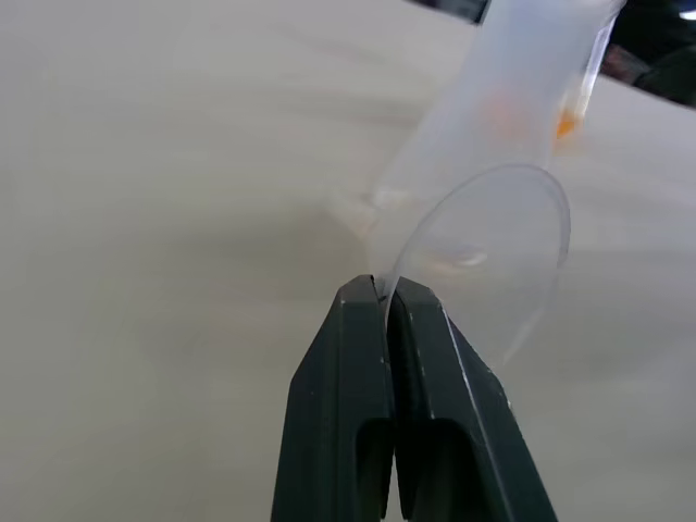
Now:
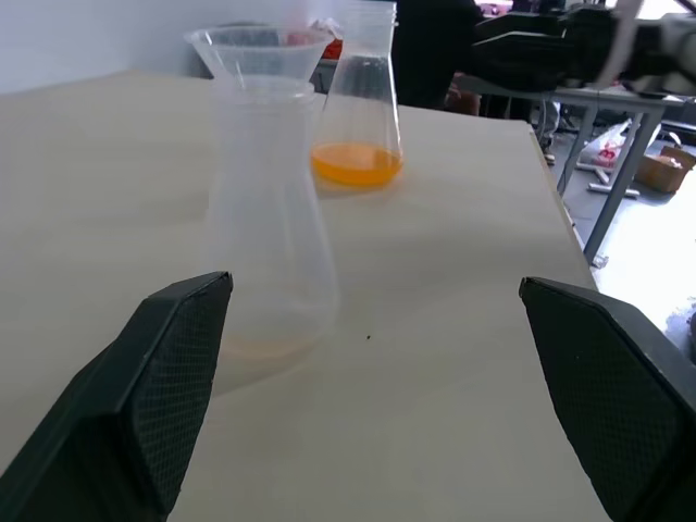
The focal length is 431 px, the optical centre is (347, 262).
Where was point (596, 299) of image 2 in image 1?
on the gripper
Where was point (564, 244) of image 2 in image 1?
out of view
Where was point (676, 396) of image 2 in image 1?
on the gripper
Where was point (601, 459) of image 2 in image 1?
on the gripper
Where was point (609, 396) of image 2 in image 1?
on the gripper
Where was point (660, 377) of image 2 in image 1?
on the gripper
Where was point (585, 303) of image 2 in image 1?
on the gripper
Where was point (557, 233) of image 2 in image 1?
out of view
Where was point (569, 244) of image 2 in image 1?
out of view
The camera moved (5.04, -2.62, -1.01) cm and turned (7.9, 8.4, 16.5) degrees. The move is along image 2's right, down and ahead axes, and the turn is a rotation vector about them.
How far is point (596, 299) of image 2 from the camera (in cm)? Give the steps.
Match in image 1: it moves with the camera, so can't triangulate
Depth ~ 7.8 cm
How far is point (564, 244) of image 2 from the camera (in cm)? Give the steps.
Match in image 1: out of view, so can't triangulate
Depth ~ 38.2 cm
